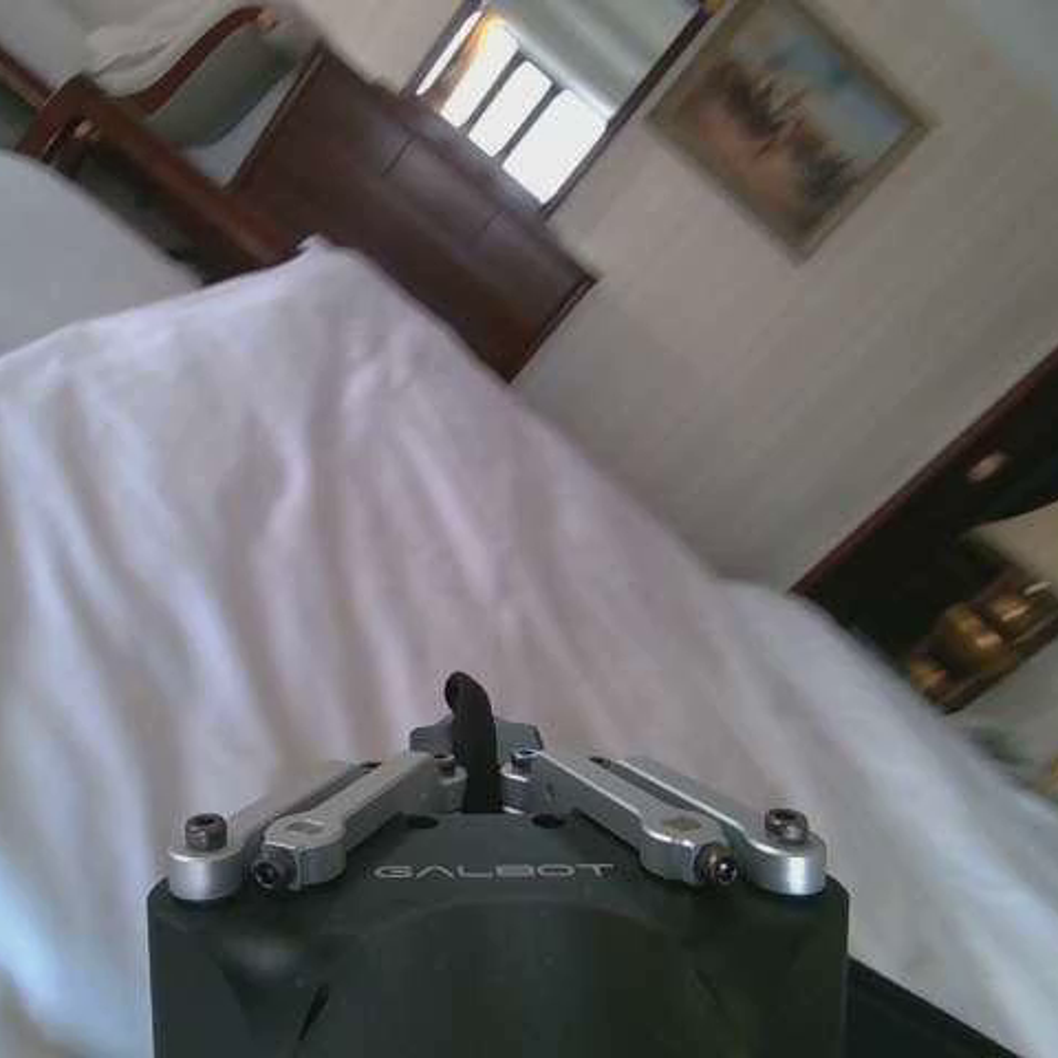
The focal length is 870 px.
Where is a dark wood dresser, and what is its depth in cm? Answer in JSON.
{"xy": [355, 166], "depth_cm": 282.8}
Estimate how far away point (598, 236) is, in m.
3.274
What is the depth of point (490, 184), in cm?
282.2
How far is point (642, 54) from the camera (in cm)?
301.4
